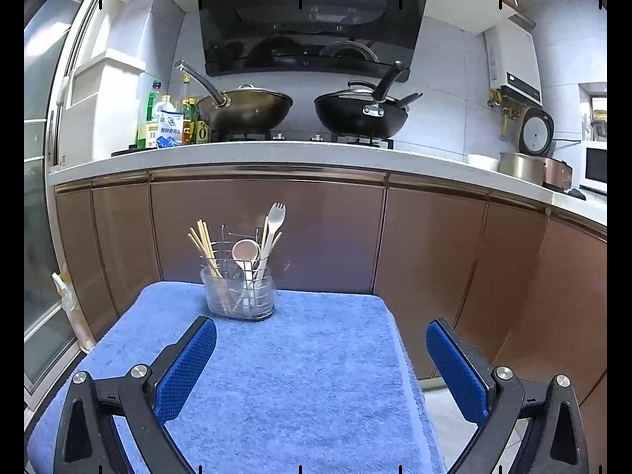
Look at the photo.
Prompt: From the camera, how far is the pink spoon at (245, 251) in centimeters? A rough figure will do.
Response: Approximately 45 centimeters

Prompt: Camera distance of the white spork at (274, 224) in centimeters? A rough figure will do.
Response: Approximately 43 centimeters

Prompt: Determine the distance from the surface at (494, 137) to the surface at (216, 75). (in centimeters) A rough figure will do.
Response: Approximately 141 centimeters

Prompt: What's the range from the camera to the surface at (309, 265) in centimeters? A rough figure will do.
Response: Approximately 57 centimeters

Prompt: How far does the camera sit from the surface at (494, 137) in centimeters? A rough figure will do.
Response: Approximately 97 centimeters

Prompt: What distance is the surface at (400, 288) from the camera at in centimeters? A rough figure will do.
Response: Approximately 59 centimeters

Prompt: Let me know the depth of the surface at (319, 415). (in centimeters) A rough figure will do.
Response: Approximately 26 centimeters

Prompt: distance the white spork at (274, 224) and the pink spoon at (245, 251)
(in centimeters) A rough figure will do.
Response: Approximately 8 centimeters

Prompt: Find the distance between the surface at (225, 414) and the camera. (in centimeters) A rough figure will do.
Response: Approximately 25 centimeters

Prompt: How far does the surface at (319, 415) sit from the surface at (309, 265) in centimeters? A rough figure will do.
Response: Approximately 35 centimeters

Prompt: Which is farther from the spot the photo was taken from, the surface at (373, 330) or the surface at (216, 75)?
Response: The surface at (216, 75)

